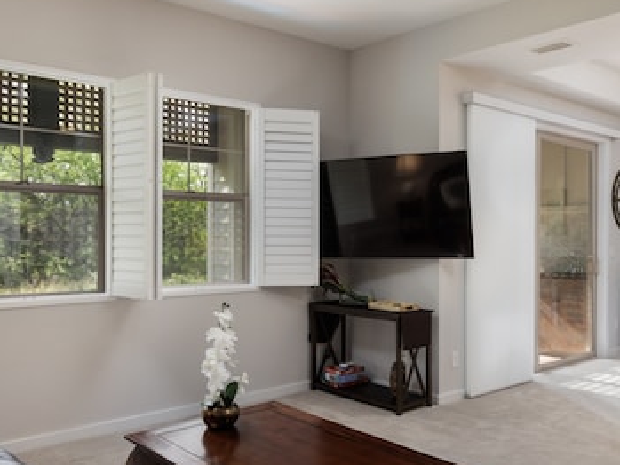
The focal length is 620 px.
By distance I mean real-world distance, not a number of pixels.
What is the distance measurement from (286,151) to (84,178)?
1466 millimetres

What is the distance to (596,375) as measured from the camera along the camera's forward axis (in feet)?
17.9

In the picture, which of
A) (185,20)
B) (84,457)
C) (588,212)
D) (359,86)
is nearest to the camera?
(84,457)

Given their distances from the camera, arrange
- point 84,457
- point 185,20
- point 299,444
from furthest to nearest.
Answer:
point 185,20 → point 84,457 → point 299,444

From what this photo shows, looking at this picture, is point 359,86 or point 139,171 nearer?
point 139,171

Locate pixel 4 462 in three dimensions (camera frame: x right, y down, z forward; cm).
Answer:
(-113, 86, 238)

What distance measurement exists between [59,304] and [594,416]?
12.0ft

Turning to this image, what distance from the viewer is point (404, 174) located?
465cm

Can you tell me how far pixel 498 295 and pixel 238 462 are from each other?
3.33 meters

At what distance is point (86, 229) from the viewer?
4181mm

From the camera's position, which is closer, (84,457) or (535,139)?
(84,457)

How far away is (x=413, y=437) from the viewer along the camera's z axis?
384 centimetres

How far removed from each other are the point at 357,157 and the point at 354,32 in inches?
39.2

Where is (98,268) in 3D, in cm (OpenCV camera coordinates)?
(-136, 24, 418)

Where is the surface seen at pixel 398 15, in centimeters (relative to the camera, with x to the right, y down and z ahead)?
(65, -157, 455)

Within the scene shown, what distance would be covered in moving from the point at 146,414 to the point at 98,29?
2.53 meters

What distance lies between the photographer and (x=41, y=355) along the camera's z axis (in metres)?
3.88

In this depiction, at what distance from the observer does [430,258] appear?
459 centimetres

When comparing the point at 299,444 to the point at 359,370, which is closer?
the point at 299,444

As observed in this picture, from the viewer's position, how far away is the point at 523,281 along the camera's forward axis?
529cm

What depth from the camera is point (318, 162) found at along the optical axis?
16.2 ft

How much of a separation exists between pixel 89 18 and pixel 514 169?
3.38 metres

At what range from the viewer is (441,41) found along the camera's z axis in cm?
465
